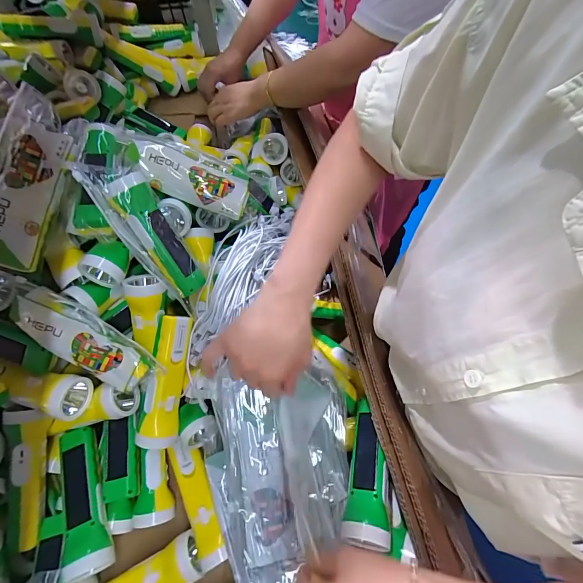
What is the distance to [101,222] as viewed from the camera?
402 mm

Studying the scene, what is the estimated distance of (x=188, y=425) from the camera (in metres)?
0.457

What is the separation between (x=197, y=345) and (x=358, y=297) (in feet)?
0.739

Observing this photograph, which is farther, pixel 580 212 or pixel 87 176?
pixel 87 176

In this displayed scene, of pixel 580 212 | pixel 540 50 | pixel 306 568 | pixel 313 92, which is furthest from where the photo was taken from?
pixel 313 92

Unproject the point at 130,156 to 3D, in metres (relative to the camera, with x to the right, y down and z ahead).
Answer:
(-0.214, -0.180, 0.441)

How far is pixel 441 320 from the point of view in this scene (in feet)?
0.804

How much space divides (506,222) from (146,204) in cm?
38.6

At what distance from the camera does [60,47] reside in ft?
2.018

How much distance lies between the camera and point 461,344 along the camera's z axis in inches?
9.12

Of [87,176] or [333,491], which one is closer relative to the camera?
[87,176]

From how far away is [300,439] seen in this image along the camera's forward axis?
16.51 inches

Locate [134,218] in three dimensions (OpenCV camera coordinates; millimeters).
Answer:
(-194, -90, 409)

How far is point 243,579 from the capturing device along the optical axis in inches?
15.81

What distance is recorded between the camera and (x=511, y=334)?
0.679ft

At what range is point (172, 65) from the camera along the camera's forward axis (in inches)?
30.29

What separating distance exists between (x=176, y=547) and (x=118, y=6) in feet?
3.321

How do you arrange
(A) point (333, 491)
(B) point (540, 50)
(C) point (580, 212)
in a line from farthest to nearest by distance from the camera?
(A) point (333, 491)
(B) point (540, 50)
(C) point (580, 212)

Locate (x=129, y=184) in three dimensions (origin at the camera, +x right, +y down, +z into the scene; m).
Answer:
(-0.196, -0.129, 0.400)

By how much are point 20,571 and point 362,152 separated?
63.4 cm

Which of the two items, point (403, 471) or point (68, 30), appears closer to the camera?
point (403, 471)

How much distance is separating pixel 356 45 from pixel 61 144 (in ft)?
1.294

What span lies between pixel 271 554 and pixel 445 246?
405 mm
